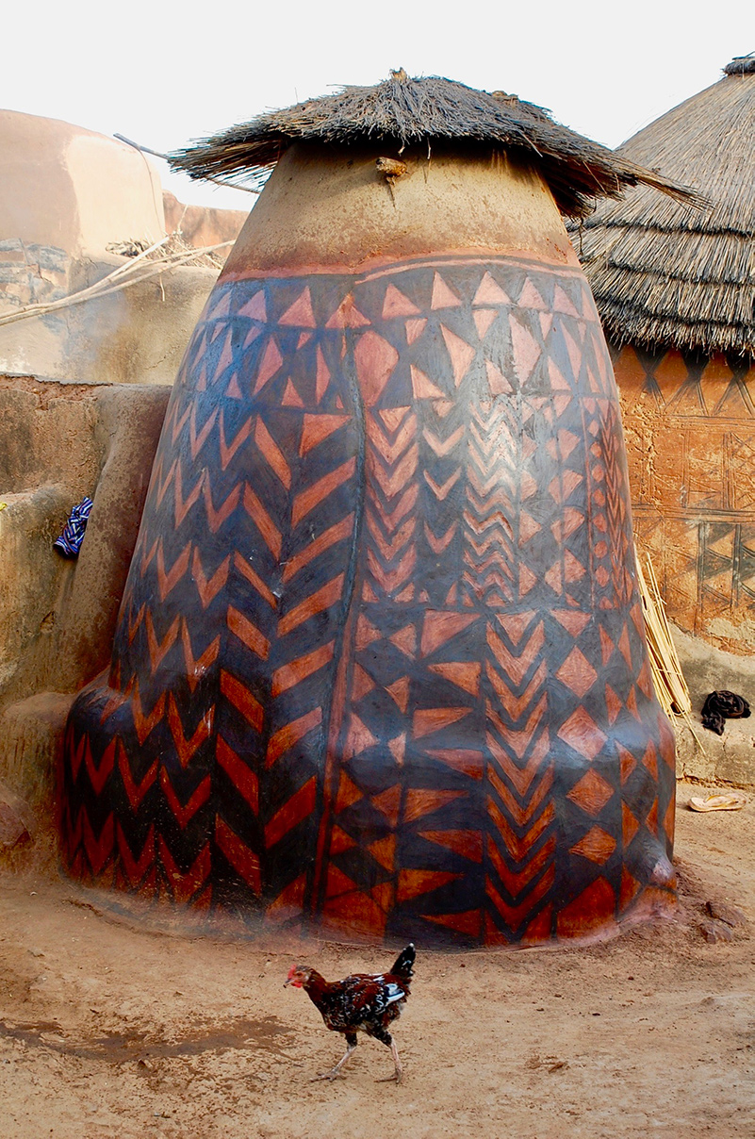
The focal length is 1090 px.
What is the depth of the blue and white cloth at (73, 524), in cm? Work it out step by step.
Edges: (86, 496), (65, 556)
True size ~ 27.4 cm
Apparent size = sqrt((86 - 65)**2 + (556 - 496)**2) = 64 px
Depth = focal length * true size / apparent size = 1090 * 27.4 / 64 = 466.7 cm
